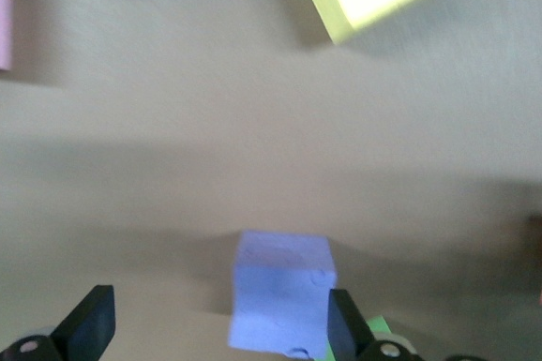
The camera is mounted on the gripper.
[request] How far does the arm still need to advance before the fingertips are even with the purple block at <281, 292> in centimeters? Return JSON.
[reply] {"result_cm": 4.6}
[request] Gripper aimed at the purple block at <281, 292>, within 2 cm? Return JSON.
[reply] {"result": false}
